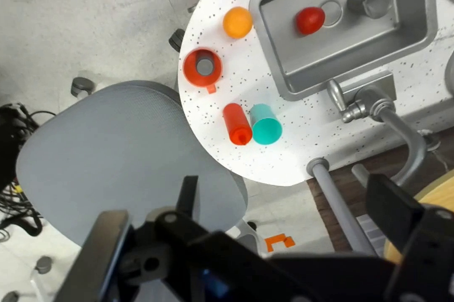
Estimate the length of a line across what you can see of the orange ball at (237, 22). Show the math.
Actual size ≈ 4.2 cm
Endpoints: (222, 22), (252, 22)
Size in the image = 252 - 222 = 30 px
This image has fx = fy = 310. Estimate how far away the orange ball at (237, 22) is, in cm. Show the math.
Depth = focal length · actual size / size in the image = 310 · 4.2 / 30 = 43.4 cm
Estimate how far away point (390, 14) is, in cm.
51.1
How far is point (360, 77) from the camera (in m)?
0.50
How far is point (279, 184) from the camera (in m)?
0.59
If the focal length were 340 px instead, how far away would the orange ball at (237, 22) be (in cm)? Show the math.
Depth = focal length · actual size / size in the image = 340 · 4.2 / 30 = 47.6 cm
